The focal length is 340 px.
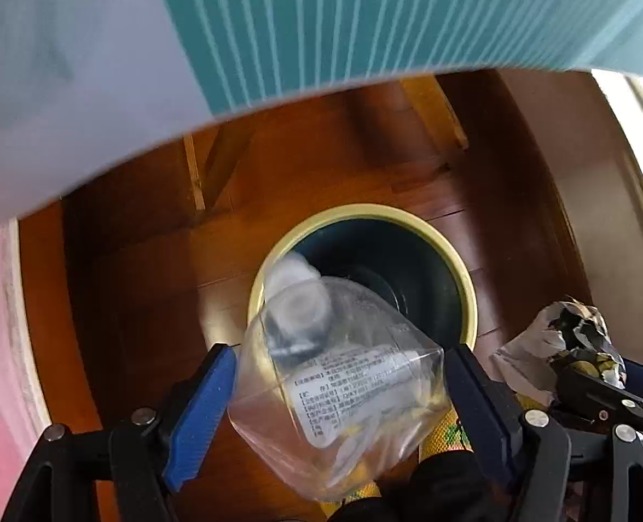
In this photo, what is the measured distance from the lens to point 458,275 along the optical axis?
342 mm

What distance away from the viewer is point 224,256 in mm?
585

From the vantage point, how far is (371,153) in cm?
62.4

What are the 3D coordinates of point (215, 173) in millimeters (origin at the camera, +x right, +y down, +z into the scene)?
(-136, -112, 409)

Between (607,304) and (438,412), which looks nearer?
(438,412)

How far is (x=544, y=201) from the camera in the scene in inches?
22.68

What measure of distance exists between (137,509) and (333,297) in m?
0.106

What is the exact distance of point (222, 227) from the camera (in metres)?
0.591

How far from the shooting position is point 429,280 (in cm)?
42.4

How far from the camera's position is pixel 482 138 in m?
0.643

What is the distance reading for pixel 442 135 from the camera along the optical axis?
444 millimetres

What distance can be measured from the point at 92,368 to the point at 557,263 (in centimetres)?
97.7

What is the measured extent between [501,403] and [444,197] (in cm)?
59.8

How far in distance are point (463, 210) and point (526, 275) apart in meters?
0.192

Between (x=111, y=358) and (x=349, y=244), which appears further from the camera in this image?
(x=111, y=358)

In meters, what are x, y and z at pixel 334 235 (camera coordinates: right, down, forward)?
(0.014, -0.029, 0.390)

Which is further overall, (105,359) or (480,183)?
(480,183)

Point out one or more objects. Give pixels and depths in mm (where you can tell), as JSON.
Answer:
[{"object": "clear plastic bottle", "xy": [338, 385]}, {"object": "round bin", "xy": [466, 286], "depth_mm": 331}, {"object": "wrapper", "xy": [567, 329]}]
